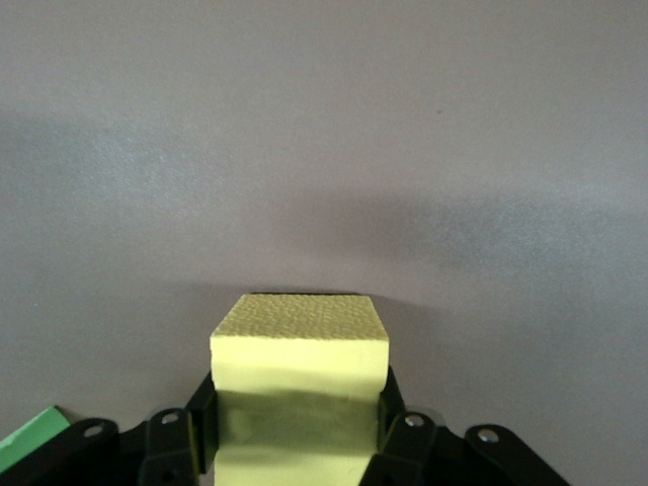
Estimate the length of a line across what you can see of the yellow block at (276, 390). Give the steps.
Real span ≈ 5.5 cm
Endpoints: (217, 390), (381, 390)
Span in the image = 381 - 217 = 164 px
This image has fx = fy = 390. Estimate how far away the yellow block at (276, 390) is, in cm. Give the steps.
Depth = focal length * real span / span in the image = 390 * 5.5 / 164 = 13.1 cm
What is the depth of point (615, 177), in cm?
18.7
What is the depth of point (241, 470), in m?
0.134
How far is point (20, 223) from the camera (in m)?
0.185
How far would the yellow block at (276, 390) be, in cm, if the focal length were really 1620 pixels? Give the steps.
Depth = focal length * real span / span in the image = 1620 * 5.5 / 164 = 54.3 cm
